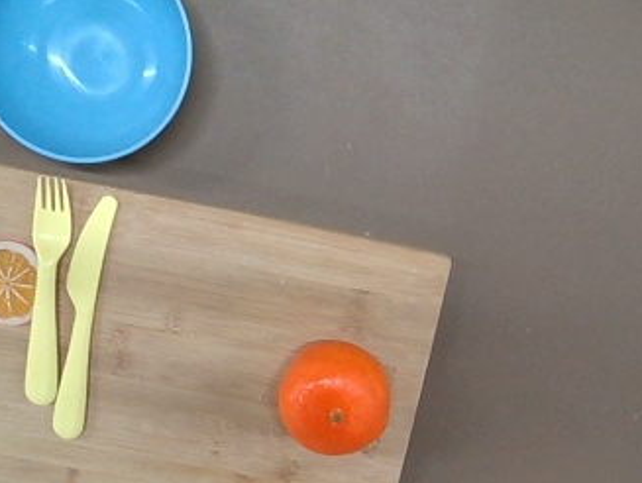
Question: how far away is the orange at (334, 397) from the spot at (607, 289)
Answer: approx 21.7 centimeters

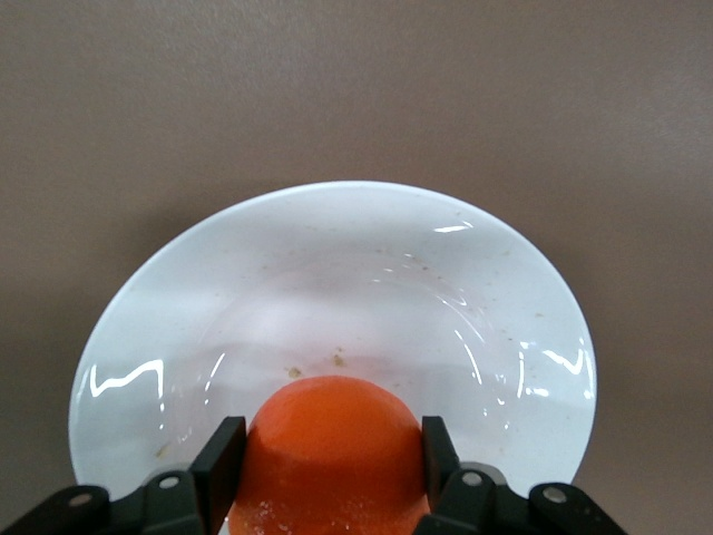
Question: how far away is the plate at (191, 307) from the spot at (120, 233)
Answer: approx 4.3 centimeters

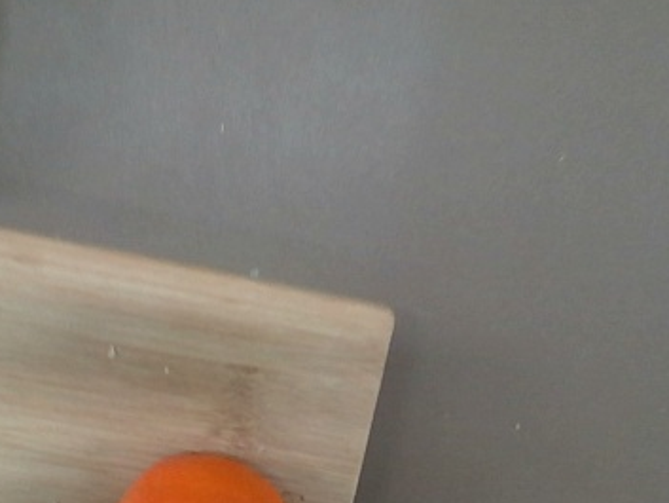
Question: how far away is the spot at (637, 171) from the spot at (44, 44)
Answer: approx 25.5 centimeters

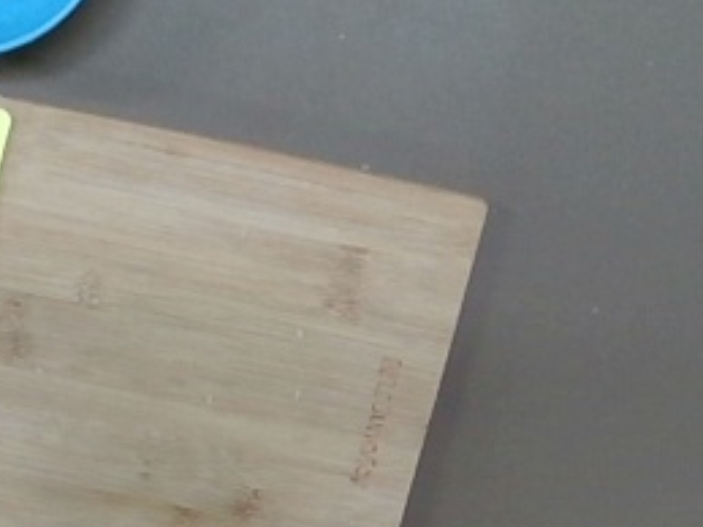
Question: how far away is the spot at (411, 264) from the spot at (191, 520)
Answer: approx 17.2 centimeters

